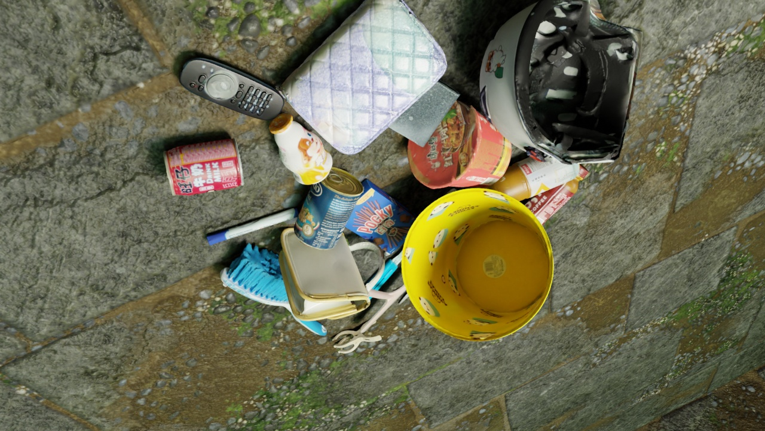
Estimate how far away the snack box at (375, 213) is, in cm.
94.8
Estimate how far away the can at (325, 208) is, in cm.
85.3
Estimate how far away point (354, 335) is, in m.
1.13
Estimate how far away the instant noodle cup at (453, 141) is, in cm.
84.2
